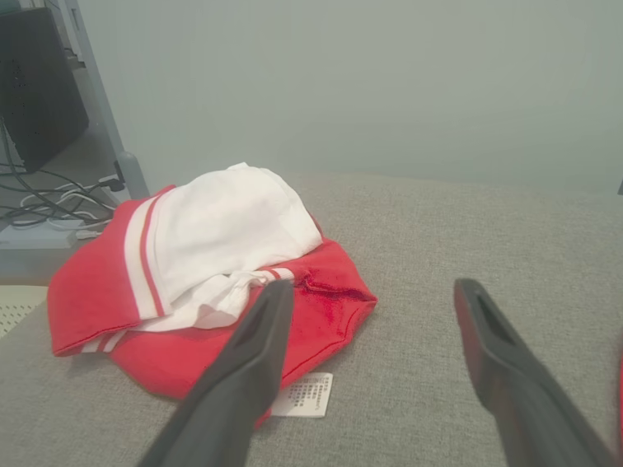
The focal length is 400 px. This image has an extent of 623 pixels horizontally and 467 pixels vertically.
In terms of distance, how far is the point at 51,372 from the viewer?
10.16 inches

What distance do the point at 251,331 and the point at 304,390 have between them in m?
0.135

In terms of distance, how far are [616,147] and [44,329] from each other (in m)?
0.770

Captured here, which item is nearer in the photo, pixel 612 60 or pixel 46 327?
pixel 46 327

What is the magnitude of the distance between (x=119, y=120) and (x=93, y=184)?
65.7 cm

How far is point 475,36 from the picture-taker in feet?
1.950

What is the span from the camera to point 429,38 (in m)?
0.619

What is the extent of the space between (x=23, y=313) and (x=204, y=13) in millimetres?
592

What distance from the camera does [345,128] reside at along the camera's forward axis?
0.738 metres

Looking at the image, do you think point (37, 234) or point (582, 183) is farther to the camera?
point (37, 234)

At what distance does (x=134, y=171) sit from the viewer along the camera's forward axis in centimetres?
94.8

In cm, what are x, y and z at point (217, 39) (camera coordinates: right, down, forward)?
(-15.5, -32.4, 73.3)

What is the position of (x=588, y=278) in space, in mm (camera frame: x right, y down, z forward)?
(194, 31, 256)

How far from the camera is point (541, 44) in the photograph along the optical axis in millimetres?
567

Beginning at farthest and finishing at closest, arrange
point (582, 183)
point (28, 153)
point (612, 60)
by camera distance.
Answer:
point (28, 153) > point (582, 183) > point (612, 60)

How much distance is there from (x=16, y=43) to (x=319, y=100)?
4.413ft

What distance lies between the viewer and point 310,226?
1.010 feet

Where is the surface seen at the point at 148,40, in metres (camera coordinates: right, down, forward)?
(-0.278, -0.334, 0.774)

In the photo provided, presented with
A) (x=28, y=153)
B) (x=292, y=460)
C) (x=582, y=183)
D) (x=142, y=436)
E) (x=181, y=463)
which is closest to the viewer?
(x=181, y=463)

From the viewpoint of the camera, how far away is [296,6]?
66.2cm

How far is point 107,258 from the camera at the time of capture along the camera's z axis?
0.261 m

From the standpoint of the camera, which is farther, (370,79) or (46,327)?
(370,79)

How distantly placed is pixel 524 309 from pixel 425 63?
1.679ft
